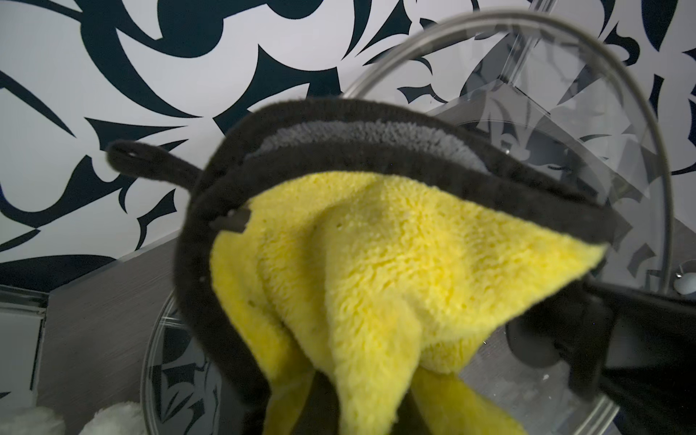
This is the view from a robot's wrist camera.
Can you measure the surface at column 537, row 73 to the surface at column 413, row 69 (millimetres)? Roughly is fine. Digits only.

334

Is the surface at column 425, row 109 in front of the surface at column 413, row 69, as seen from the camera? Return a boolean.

False

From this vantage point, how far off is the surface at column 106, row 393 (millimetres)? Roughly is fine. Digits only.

386

